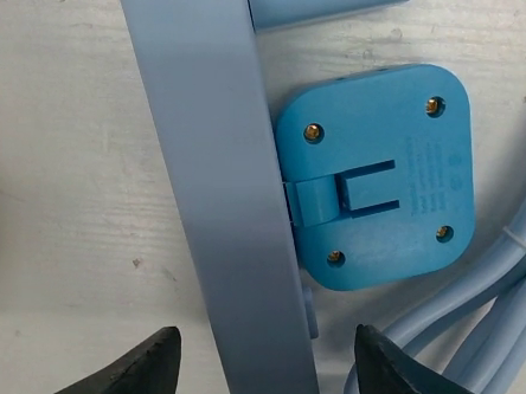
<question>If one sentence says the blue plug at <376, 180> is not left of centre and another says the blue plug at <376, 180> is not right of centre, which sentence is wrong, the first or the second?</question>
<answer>The second.</answer>
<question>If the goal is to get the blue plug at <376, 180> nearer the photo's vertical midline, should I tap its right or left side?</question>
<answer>Right.</answer>
